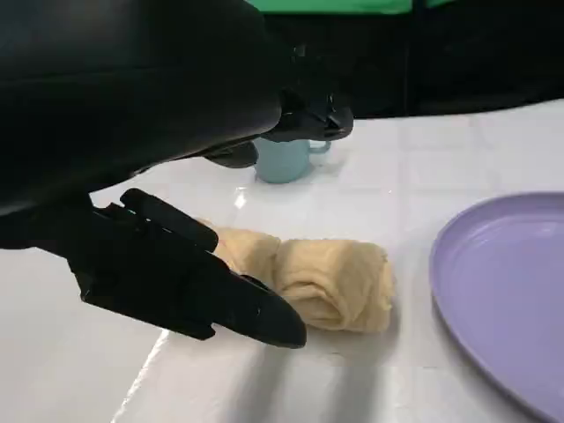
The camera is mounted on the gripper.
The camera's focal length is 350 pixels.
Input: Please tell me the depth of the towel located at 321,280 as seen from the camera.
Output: The towel located at 321,280 sits about 20.3 centimeters away.
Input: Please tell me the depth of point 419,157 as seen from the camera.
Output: Point 419,157 sits about 41.0 centimeters away.
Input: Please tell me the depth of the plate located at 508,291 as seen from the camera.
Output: The plate located at 508,291 sits about 24.2 centimeters away.
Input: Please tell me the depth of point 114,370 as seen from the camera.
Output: Point 114,370 sits about 25.6 centimeters away.
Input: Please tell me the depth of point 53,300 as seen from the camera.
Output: Point 53,300 sits about 32.8 centimeters away.
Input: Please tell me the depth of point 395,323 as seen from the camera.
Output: Point 395,323 sits about 24.6 centimeters away.
